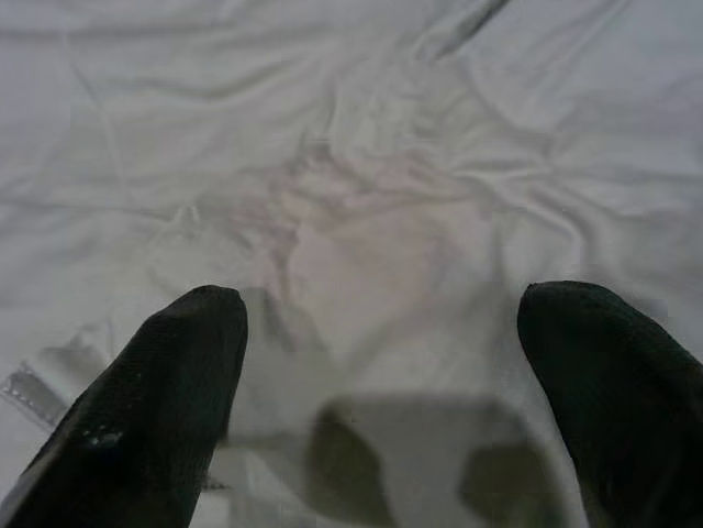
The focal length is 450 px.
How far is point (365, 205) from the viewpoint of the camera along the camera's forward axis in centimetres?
12.5

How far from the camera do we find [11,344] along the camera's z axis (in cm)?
12.2

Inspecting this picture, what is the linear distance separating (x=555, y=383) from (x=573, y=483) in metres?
0.02

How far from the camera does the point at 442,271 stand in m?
0.11

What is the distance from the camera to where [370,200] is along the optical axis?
12.5 centimetres

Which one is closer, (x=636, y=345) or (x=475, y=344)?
(x=636, y=345)

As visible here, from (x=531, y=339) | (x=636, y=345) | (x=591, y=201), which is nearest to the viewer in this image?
(x=636, y=345)

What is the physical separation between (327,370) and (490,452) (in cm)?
3.8

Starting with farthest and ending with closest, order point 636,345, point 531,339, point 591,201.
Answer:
1. point 591,201
2. point 531,339
3. point 636,345

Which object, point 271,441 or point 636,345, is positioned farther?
point 271,441

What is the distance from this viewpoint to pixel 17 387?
0.376ft

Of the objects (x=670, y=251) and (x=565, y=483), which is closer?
(x=565, y=483)

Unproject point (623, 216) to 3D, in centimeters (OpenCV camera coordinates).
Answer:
(6.9, -1.2, 11.4)

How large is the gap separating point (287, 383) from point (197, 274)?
4.3 centimetres

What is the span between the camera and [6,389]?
114 mm

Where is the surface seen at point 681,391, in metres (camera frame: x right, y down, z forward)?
(0.046, 0.018, 0.062)

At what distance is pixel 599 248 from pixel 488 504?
0.216 feet

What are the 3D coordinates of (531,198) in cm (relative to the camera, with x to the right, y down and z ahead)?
(4.7, -1.8, 11.9)

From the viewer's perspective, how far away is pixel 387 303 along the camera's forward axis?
4.21 inches

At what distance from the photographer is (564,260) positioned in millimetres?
109

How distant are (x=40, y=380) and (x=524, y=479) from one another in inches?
4.69

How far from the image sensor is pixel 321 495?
0.298ft

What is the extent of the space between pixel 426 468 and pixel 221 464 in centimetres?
4.3
